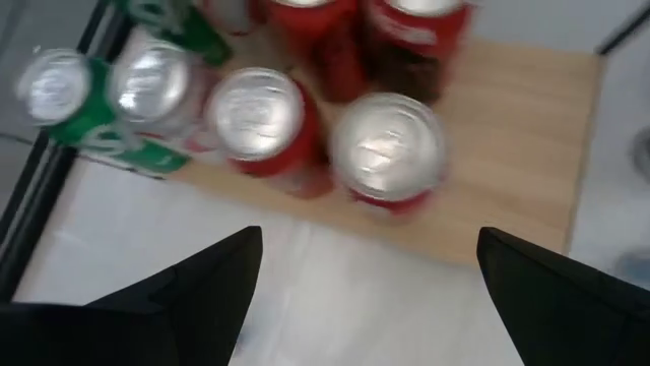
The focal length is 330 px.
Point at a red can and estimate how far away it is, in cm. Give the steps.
Pixel: (391, 153)
Edge pixels: (330, 148), (444, 148)
Apparent span = 444 − 330 = 114 px
True span ≈ 5.5 cm
Distance from the camera = focal length × true span ÷ apparent span = 330 × 5.5 ÷ 114 = 15.9 cm
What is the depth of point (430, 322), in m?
0.29
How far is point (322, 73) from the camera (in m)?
0.24
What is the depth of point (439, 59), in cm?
20.6
